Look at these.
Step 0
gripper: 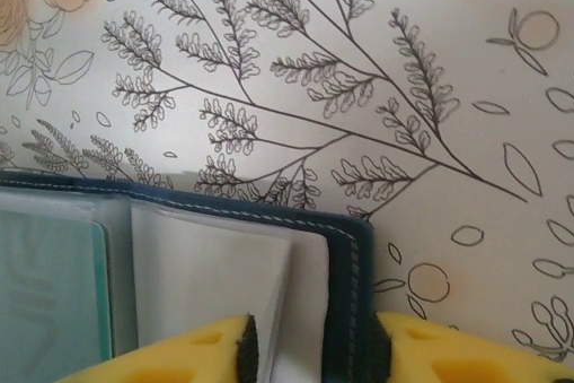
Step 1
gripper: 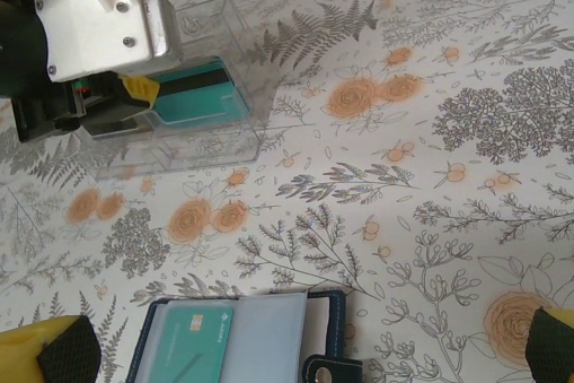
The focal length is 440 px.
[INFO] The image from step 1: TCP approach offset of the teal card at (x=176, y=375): 128 millimeters
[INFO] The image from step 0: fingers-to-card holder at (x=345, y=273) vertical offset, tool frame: up by 9 millimeters
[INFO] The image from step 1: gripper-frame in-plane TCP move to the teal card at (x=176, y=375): left by 85 millimeters and down by 168 millimeters
